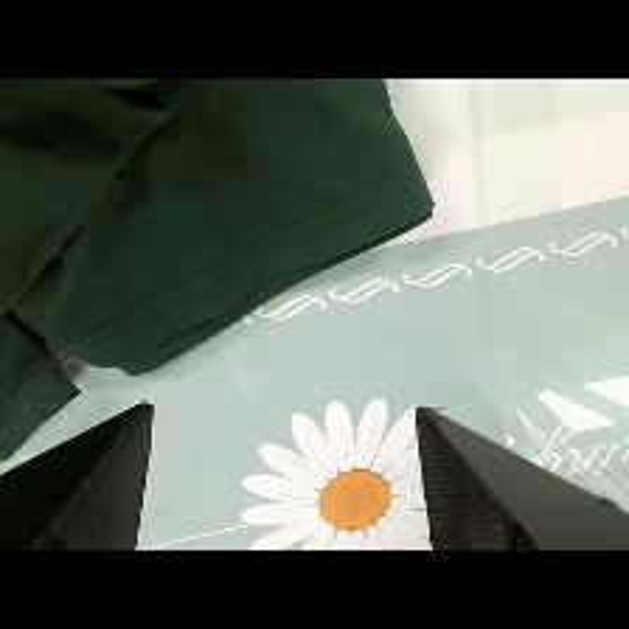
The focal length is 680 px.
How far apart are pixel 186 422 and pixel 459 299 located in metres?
0.141

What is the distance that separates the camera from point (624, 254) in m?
0.315

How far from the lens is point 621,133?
29.4cm

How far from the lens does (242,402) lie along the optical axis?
0.321 m

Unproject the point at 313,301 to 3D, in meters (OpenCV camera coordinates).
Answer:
(0.009, -0.011, 0.306)

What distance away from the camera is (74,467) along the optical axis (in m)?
0.092

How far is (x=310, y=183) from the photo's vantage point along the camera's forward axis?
0.282 meters

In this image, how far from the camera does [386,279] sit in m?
0.306

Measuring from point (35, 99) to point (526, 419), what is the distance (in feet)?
0.881

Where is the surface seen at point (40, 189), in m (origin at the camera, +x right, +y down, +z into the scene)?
(-0.095, -0.051, 0.254)

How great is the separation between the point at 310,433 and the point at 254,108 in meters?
0.155

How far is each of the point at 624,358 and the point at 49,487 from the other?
1.049 feet

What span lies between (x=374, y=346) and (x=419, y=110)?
0.107m

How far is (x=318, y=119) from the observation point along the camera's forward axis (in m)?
0.272

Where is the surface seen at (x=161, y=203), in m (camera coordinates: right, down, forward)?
(-0.055, -0.051, 0.280)

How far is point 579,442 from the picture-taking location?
1.163 feet

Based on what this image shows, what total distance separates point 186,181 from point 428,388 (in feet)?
0.498

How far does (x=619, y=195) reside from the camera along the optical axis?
0.304 m
